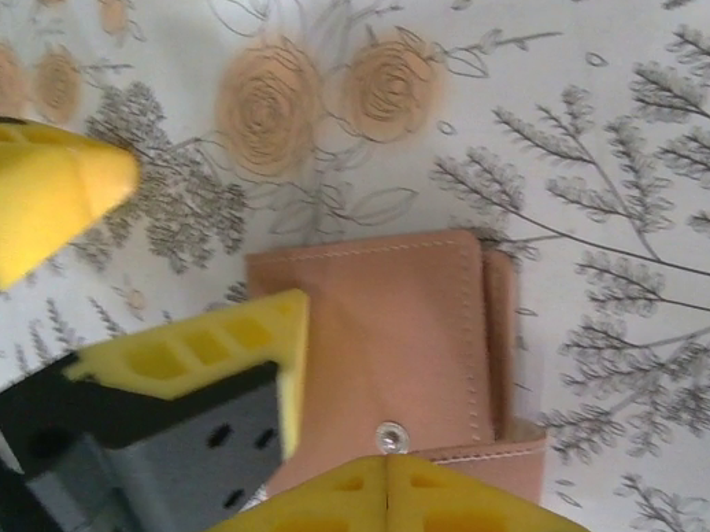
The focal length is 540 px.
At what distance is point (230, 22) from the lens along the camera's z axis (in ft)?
0.553

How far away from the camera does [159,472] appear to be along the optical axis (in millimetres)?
96

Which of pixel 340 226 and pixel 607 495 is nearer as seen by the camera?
pixel 607 495

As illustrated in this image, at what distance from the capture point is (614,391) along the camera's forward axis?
12.3 centimetres

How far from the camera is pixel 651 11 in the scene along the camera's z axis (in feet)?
0.365

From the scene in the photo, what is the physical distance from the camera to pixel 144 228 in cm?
19.9

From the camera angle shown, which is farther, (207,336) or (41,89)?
(41,89)

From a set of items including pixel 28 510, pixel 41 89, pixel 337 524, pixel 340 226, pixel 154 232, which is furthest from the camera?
pixel 41 89

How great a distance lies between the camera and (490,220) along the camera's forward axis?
0.134 m

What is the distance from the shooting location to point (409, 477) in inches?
3.14

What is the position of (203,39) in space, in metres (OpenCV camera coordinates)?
(-0.048, -0.073, 0.175)

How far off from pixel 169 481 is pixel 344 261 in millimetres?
69

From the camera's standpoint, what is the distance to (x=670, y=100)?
0.365ft

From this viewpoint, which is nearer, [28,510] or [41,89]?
[28,510]

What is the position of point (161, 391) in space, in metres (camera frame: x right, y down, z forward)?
(-0.035, 0.023, 0.099)

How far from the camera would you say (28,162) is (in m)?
0.169

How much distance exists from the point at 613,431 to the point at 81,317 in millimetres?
203

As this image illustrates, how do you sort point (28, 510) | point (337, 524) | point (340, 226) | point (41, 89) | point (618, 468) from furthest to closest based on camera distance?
point (41, 89), point (340, 226), point (618, 468), point (28, 510), point (337, 524)

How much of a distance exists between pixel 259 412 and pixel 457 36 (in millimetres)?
101

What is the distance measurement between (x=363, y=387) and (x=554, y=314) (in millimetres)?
54

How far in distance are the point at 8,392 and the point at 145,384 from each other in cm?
2.2

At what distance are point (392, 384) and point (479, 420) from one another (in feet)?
0.079

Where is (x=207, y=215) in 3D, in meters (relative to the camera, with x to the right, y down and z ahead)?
(-0.049, -0.017, 0.183)
